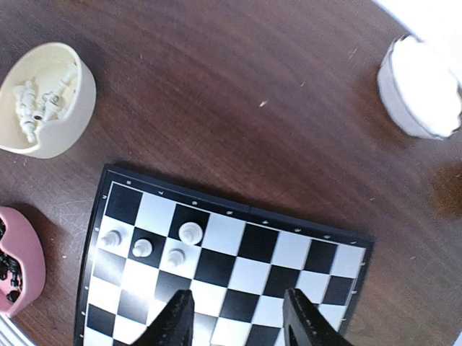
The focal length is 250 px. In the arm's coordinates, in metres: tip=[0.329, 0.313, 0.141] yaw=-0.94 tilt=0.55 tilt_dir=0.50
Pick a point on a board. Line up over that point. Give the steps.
Board: at (254, 254)
Spot straight below the gripper: (227, 250)
Offset right in the picture ≈ 0.024 m
Offset up in the picture ≈ -0.005 m
Picture right, in the arm's axes = (cos(yaw), sin(yaw)) = (cos(-0.94), sin(-0.94)) = (0.590, -0.808)
Picture up, in the arm's axes = (-sin(yaw), cos(yaw)) = (0.808, 0.590)
Move = offset right · picture right + offset up · picture up = 0.024 · (0.590, -0.808) + (-0.005) · (0.808, 0.590) = (0.010, -0.022) m
Target = tip + move = (0.329, 0.313) + (0.010, -0.022) = (0.339, 0.291) m
Distance to move = √(0.010² + (-0.022)²) = 0.024 m
Already lined up (within 0.02 m)? 0.024 ≥ 0.02, so no
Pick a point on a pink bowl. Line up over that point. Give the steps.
Pink bowl: at (27, 254)
Spot straight below the gripper: (227, 250)
Offset right in the picture ≈ -0.205 m
Offset up in the picture ≈ -0.016 m
Picture right, in the arm's axes = (cos(yaw), sin(yaw)) = (cos(-0.94), sin(-0.94)) = (0.590, -0.808)
Picture up, in the arm's axes = (-sin(yaw), cos(yaw)) = (0.808, 0.590)
Move = offset right · picture right + offset up · picture up = -0.205 · (0.590, -0.808) + (-0.016) · (0.808, 0.590) = (-0.134, 0.156) m
Target = tip + move = (0.329, 0.313) + (-0.134, 0.156) = (0.195, 0.469) m
Distance to move = √((-0.134)² + 0.156²) = 0.206 m
Already lined up (within 0.02 m)? 0.206 ≥ 0.02, so no
